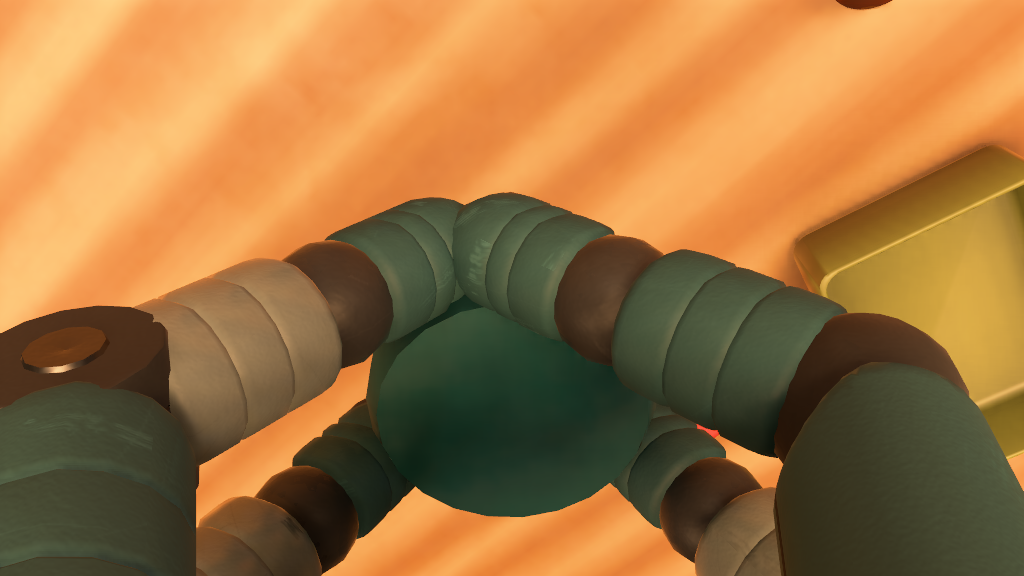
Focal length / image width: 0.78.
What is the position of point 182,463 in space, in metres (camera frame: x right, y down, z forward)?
(-0.029, 0.015, 0.070)

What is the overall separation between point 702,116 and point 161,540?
281 mm

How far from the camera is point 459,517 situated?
15.96 inches

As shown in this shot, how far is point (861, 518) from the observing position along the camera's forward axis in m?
0.06

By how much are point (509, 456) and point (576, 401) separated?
0.01 meters

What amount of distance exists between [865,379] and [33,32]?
314 mm

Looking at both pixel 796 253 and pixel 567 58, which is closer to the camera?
pixel 567 58

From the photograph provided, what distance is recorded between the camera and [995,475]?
6.0 centimetres

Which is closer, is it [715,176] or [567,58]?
[567,58]

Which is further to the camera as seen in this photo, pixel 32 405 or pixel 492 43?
pixel 492 43

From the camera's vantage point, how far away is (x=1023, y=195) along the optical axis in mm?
315

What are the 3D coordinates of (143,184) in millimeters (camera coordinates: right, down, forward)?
(-146, -41, 316)

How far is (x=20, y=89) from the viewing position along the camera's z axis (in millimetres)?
297

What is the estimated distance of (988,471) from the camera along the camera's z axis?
6.0 cm

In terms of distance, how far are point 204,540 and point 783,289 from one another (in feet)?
0.26

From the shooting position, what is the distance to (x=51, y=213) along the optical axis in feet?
1.05

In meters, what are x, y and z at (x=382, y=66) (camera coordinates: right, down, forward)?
(-0.048, -0.082, 0.296)

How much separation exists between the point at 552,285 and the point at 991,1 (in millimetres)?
278

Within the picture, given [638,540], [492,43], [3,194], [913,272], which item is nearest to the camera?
[492,43]

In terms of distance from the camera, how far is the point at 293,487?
11.3 centimetres

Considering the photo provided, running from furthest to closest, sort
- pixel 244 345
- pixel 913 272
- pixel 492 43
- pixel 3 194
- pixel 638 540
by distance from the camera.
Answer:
pixel 638 540 → pixel 913 272 → pixel 3 194 → pixel 492 43 → pixel 244 345

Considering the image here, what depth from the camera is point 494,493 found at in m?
0.12

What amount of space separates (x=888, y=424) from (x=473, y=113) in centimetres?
25.7
